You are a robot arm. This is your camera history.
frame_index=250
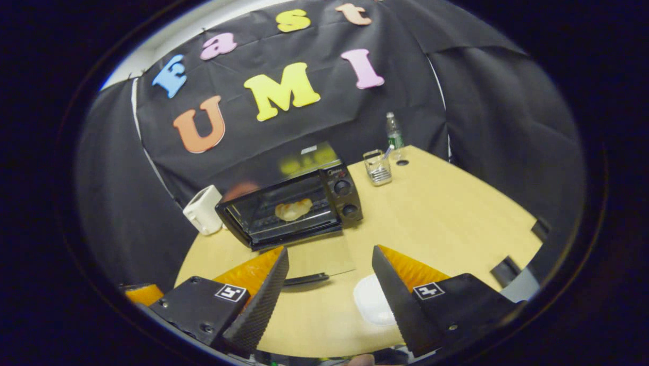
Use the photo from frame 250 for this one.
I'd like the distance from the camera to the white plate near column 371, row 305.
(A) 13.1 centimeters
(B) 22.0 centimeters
B
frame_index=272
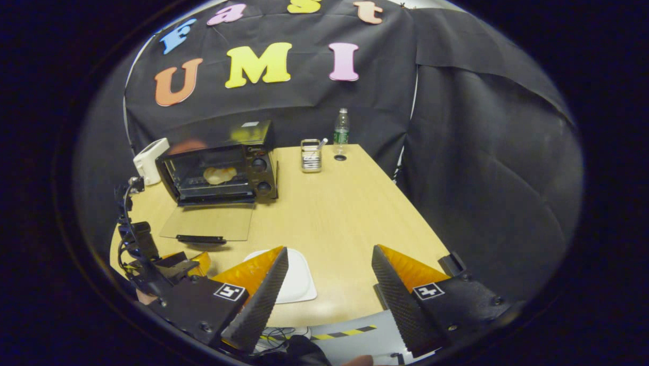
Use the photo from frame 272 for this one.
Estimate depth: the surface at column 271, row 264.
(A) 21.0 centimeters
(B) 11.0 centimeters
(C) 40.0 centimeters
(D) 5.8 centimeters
B
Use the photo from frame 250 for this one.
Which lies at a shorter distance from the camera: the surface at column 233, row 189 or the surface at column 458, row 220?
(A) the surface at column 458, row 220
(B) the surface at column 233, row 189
A
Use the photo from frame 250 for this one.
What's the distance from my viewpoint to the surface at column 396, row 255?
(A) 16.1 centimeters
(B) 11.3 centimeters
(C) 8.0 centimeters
B
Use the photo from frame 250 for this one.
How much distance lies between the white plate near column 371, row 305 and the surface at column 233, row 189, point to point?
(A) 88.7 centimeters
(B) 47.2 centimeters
B
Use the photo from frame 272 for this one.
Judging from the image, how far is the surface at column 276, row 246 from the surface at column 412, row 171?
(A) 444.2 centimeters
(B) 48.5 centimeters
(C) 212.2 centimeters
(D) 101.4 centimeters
D
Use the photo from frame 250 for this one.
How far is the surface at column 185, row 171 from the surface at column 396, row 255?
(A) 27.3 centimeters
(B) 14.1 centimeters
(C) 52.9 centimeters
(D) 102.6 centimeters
D
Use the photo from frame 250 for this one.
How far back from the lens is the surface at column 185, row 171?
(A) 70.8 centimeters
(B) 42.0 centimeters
A
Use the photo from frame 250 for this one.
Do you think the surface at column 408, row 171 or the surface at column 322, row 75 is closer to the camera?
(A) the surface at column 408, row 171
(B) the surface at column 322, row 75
A
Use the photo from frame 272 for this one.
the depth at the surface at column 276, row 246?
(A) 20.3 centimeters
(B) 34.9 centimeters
B
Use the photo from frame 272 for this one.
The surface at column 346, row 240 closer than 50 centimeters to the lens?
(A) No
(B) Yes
B
